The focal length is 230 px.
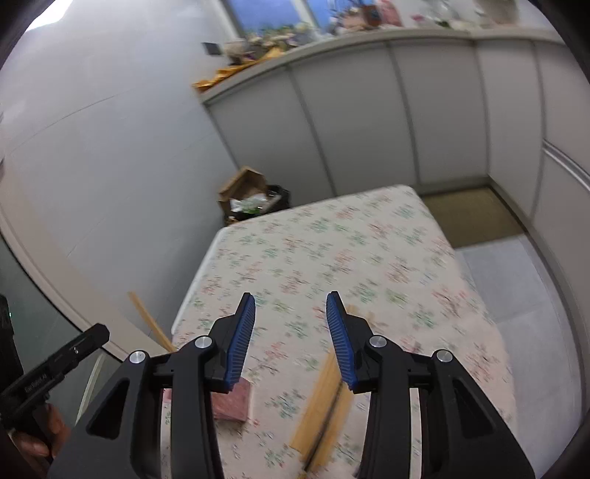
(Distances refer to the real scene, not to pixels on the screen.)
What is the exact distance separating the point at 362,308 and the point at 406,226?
0.207m

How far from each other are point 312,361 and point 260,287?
7.88 inches

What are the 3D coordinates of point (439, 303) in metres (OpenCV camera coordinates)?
(0.227, 0.090, 0.286)

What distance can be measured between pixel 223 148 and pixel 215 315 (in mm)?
780

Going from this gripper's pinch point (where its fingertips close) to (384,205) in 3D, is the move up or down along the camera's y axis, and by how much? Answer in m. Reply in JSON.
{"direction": "up", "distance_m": 0.129}

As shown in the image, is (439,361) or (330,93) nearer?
(439,361)

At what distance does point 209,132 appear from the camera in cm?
85.2

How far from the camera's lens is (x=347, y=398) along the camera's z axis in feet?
0.777

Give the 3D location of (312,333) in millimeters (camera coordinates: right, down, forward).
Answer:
(34, 141, 341)

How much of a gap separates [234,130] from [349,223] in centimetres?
71.1

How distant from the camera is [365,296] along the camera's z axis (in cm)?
35.4

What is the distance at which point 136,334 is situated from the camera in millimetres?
352

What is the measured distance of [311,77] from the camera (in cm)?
69.2

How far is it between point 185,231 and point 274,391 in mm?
584

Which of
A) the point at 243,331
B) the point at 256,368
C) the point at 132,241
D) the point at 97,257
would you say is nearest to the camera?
the point at 243,331

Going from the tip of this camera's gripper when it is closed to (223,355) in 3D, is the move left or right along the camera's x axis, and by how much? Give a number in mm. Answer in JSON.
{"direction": "left", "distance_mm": 25}

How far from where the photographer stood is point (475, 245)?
0.644 meters

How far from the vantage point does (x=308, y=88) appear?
2.385ft

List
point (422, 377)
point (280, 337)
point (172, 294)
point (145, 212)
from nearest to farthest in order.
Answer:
point (422, 377)
point (280, 337)
point (145, 212)
point (172, 294)

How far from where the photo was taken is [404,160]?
0.843 meters

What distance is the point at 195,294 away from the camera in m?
0.502

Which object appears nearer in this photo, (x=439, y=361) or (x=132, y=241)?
(x=439, y=361)

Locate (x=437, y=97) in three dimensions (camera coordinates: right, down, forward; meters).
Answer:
(0.580, -0.582, 0.615)

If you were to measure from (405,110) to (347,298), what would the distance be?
785 millimetres

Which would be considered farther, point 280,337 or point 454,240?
point 454,240

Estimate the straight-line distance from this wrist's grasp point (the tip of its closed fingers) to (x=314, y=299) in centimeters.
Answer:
27.0

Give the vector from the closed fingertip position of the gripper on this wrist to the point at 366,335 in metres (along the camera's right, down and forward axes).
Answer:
(0.030, 0.001, -0.044)
